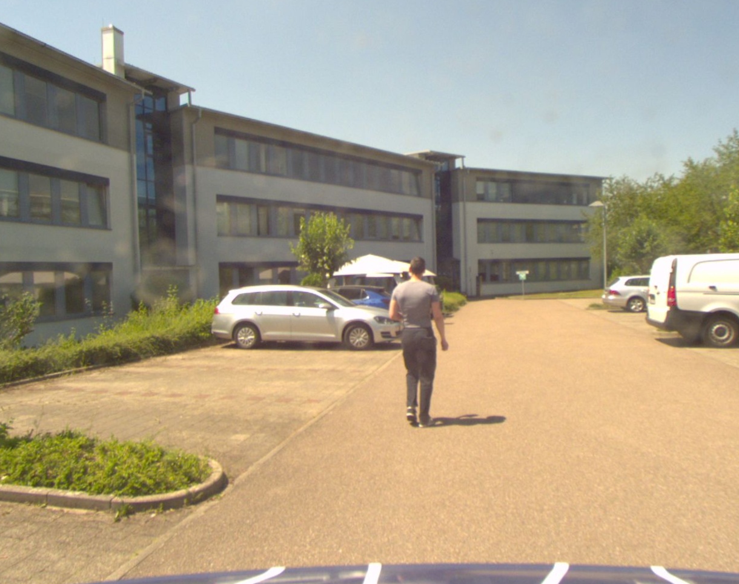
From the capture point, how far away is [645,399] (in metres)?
7.27

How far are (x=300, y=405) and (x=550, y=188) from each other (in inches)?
1699

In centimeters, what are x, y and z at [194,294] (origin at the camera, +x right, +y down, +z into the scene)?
(-795, 9, 2525)

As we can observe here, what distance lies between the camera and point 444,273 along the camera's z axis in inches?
1623

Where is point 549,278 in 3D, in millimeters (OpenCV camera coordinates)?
(15349, -1130, 46527)

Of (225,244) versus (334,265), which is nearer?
(334,265)

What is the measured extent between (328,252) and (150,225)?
13001 millimetres

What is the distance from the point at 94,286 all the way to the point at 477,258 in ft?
95.8

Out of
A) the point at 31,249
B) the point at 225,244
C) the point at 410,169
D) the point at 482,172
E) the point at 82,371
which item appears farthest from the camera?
the point at 482,172

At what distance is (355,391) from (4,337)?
622cm

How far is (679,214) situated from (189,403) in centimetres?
3118

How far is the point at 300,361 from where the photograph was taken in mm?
11645

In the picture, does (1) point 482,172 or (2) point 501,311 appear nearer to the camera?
(2) point 501,311

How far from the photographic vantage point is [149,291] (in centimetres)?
2053

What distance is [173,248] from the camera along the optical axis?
2547 centimetres

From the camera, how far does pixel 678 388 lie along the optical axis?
25.9 feet

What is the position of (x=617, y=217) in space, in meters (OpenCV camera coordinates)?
(16.48, -4.94, 36.32)

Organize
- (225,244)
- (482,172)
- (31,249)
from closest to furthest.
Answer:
(31,249)
(225,244)
(482,172)

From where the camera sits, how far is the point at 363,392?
27.6 ft

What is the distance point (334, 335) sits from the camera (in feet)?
40.4

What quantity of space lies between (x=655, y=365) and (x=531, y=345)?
363 centimetres

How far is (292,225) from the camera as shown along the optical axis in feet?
98.2

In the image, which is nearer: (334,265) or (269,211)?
(334,265)
